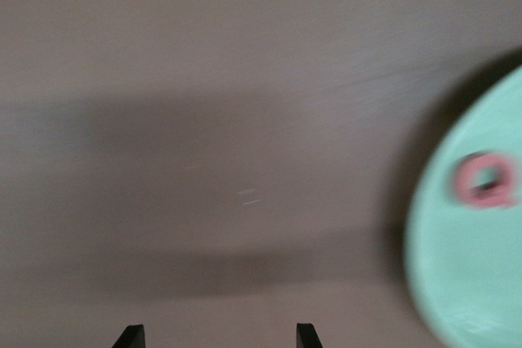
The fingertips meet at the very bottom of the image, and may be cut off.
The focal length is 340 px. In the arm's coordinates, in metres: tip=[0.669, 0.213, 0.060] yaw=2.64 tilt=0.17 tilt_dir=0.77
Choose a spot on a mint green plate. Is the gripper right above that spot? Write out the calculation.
Mint green plate: pixel (464, 248)
Where the gripper would land: (229, 277)
Offset right in the image ≈ 0.142 m
Offset up in the image ≈ 0.023 m
Image right, in the arm's axes = (cos(yaw), sin(yaw)) = (cos(2.64), sin(2.64)) = (-0.877, 0.481)
Image up, in the arm's axes = (-sin(yaw), cos(yaw)) = (-0.481, -0.877)
Move = offset right × image right + offset up × image up = 0.142 × (-0.877, 0.481) + 0.023 × (-0.481, -0.877) = (-0.136, 0.048) m
Target = tip + move = (0.669, 0.213) + (-0.136, 0.048) = (0.533, 0.261) m
Length of the move = √((-0.136)² + 0.048²) = 0.144 m
Lined up (within 0.02 m)? 0.144 ≥ 0.02, so no
